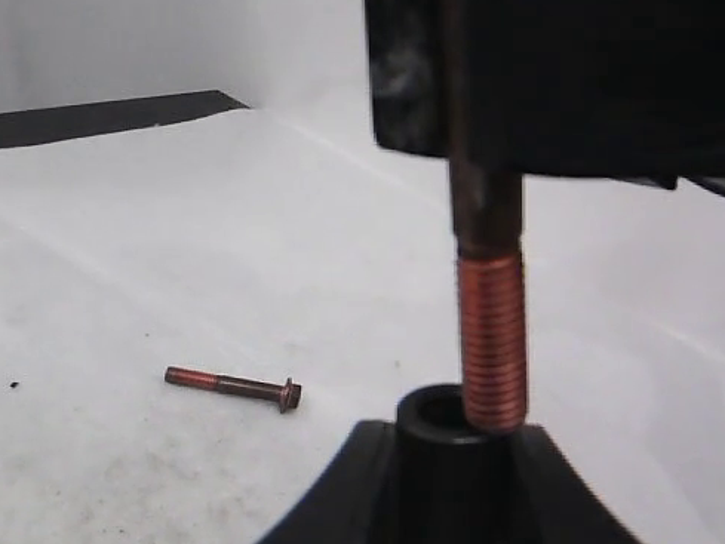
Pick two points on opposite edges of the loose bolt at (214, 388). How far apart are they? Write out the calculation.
Real size: about 7.1 cm
Edge pixels: (168, 383), (299, 397)
Apparent size = sqrt((299 - 168)^2 + (397 - 383)^2) = 132 px
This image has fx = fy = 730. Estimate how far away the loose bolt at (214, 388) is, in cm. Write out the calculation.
Depth = focal length * real size / apparent size = 730 * 7.1 / 132 = 39.3 cm
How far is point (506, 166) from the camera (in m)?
0.08
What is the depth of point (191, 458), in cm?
36.6
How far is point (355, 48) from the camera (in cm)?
76.1
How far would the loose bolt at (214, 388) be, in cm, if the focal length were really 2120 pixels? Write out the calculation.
Depth = focal length * real size / apparent size = 2120 * 7.1 / 132 = 114.0 cm
